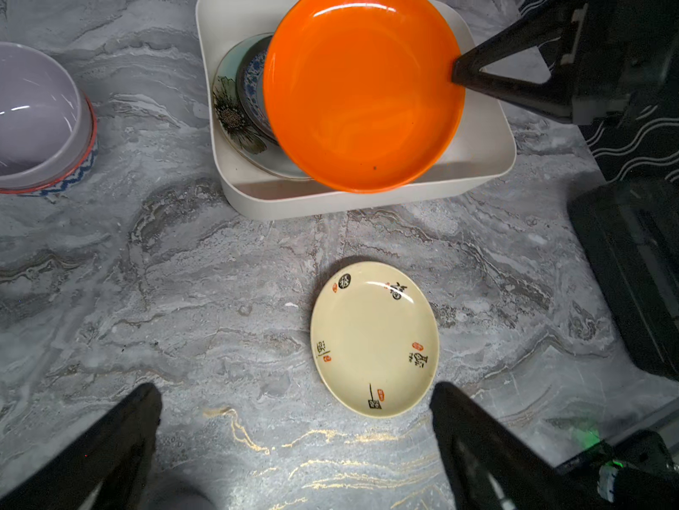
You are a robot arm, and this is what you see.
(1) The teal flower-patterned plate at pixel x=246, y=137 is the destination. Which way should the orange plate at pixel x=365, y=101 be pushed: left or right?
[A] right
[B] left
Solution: B
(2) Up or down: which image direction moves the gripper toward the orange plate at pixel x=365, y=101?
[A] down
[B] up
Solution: B
